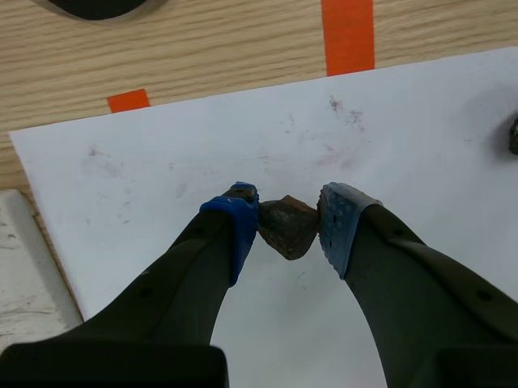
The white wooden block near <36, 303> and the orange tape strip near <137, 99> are 5.3 inches apart.
